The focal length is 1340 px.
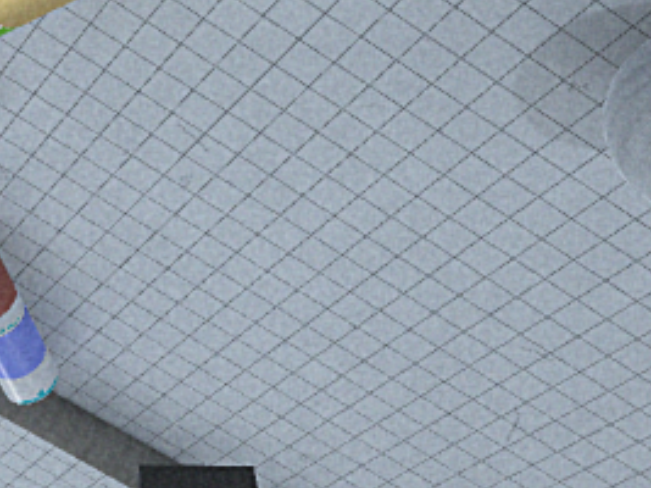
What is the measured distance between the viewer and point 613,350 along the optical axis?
0.300 meters

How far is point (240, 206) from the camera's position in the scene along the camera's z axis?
0.286 metres

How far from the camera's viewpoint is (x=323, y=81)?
0.258 metres

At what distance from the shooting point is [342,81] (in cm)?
25.8
